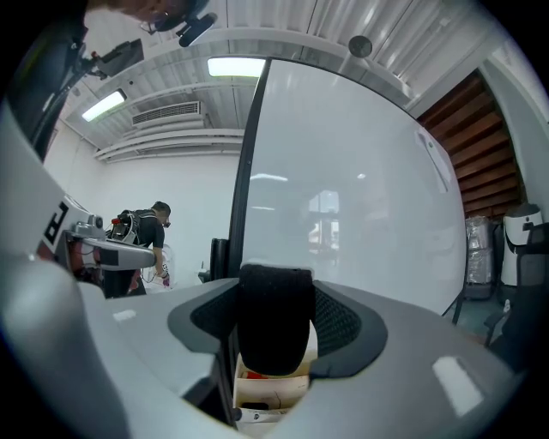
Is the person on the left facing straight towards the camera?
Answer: No, the person is turned to the side.
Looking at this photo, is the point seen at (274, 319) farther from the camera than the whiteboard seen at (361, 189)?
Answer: no
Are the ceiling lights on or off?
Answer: The ceiling lights are on.
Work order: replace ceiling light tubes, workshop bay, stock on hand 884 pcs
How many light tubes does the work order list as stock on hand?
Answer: The work order lists 884 pcs on hand.
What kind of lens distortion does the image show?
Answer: Strong fisheye distortion with dark corners.
